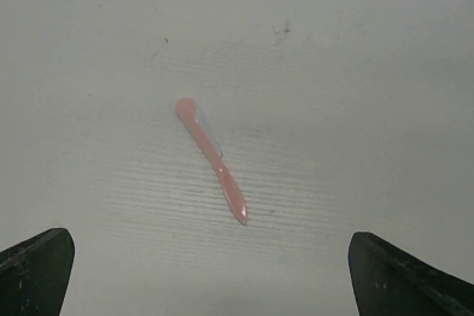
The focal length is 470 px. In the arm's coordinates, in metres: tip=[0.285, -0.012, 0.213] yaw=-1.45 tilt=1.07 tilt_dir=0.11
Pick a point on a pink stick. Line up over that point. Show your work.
Pink stick: at (212, 161)
Spot straight below the gripper: (214, 259)
Offset right in the picture ≈ -0.002 m
Offset up in the picture ≈ 0.073 m
Picture right, in the arm's axes = (cos(yaw), sin(yaw)) = (cos(-1.45), sin(-1.45)) = (0.121, -0.993)
Picture up, in the arm's axes = (-sin(yaw), cos(yaw)) = (0.993, 0.121)
Move = offset right × picture right + offset up × picture up = -0.002 × (0.121, -0.993) + 0.073 × (0.993, 0.121) = (0.072, 0.011) m
New position = tip + move = (0.285, -0.012) + (0.072, 0.011) = (0.357, -0.001) m
Distance to move = √(0.072² + 0.011²) = 0.073 m
Already lined up (within 0.02 m)? 0.073 ≥ 0.02, so no
